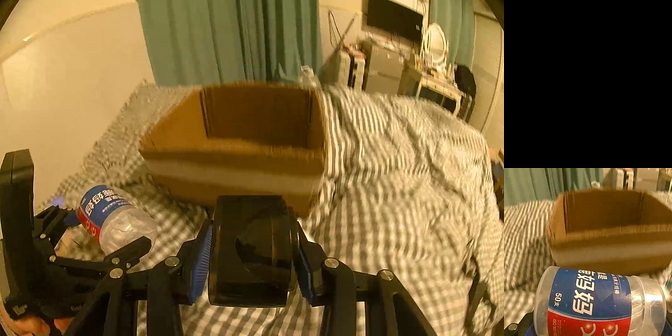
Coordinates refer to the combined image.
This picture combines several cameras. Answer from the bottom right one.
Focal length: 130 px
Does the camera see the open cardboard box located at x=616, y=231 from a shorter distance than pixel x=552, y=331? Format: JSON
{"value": false}
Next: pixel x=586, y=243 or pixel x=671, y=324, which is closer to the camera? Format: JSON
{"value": "pixel x=671, y=324"}
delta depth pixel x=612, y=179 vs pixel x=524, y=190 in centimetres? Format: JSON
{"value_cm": 72.9}
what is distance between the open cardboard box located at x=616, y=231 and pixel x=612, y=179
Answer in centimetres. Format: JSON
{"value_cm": 216.8}
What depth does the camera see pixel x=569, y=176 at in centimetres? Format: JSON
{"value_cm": 204.8}
